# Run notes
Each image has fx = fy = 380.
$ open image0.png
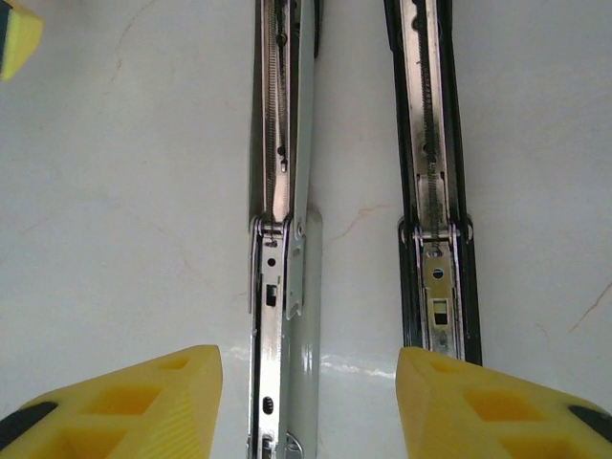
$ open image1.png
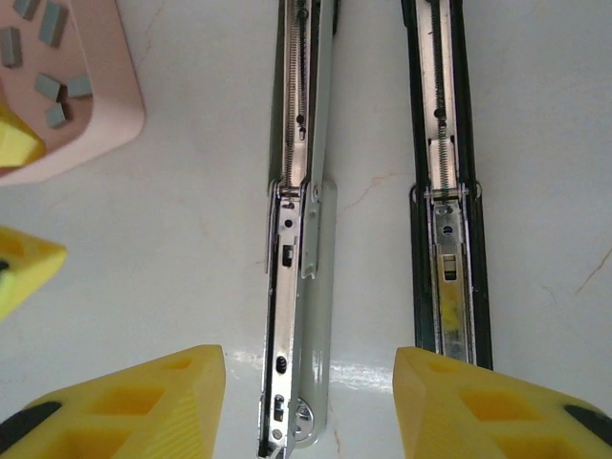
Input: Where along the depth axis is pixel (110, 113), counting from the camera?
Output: around 21.1 centimetres
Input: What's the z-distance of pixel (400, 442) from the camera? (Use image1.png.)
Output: around 19.8 centimetres
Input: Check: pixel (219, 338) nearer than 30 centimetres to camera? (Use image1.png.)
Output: yep
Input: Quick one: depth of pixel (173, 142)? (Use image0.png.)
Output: around 20.9 centimetres
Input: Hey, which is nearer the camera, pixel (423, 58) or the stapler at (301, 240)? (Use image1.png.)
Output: pixel (423, 58)
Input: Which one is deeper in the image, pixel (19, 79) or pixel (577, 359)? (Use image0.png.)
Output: pixel (19, 79)
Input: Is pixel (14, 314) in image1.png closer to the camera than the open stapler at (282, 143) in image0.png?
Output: nope
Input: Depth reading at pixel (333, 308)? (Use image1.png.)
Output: around 20.4 centimetres
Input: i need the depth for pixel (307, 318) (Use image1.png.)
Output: around 19.9 centimetres
